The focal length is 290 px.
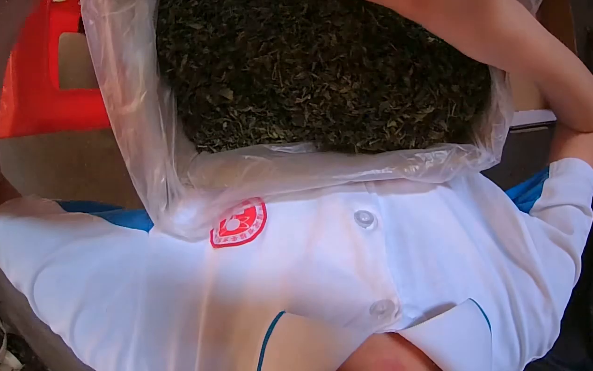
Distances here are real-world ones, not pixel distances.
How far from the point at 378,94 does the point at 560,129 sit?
0.231 m

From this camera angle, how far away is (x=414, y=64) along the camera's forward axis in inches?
6.82

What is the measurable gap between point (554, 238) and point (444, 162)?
4.81 inches

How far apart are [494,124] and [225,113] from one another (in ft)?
0.707

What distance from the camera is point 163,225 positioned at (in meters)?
0.199

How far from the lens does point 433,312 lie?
15.0 cm

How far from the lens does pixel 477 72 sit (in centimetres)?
16.9

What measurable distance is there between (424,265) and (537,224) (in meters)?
0.111

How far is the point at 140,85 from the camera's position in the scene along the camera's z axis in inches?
6.38

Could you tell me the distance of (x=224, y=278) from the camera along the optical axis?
0.180 meters

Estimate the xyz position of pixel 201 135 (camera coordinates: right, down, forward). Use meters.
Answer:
(-0.085, -0.043, 0.246)

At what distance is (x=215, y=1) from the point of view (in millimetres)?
184

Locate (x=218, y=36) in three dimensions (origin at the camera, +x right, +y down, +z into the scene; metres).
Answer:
(-0.061, -0.111, 0.192)

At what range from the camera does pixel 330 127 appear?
0.216m

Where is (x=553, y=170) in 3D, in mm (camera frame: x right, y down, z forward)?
(236, -4, 187)

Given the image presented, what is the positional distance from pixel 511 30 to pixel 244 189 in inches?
7.64

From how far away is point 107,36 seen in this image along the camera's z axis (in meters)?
0.148
